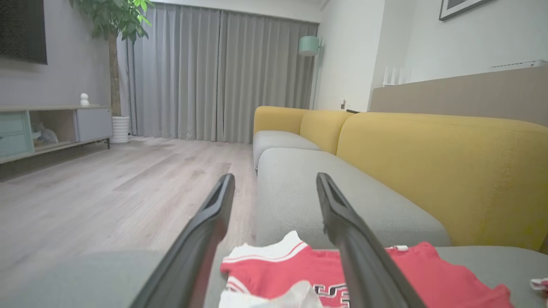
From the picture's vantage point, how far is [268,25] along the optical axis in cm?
323.8

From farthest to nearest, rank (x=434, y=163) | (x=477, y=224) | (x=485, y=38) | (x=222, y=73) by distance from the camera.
(x=222, y=73), (x=485, y=38), (x=434, y=163), (x=477, y=224)

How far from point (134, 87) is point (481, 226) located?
4.08m

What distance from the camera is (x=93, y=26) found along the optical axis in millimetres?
2335

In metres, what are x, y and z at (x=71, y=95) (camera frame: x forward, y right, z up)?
(2.160, -2.187, 0.730)

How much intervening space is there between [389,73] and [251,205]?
4.990 ft

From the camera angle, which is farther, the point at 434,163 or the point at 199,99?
the point at 199,99

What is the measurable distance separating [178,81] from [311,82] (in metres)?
2.15

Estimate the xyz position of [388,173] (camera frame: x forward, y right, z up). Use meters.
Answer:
(1.011, 0.558, -0.053)

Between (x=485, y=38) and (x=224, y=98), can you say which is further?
(x=224, y=98)

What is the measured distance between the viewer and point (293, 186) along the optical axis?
2.538ft

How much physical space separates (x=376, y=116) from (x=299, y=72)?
2.54 meters

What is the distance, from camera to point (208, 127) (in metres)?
3.48

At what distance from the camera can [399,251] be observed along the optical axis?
41.6cm

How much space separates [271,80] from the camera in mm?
3425

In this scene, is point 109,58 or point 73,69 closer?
point 73,69

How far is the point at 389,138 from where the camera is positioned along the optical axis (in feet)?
3.39

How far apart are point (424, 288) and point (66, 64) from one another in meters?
3.21

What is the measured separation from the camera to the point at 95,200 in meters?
1.23

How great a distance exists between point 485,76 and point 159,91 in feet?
12.22

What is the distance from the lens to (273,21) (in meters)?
3.23

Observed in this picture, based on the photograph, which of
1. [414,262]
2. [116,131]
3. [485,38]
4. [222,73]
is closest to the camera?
[414,262]

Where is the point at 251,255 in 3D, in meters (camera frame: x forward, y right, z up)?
(0.363, -0.038, -0.161)
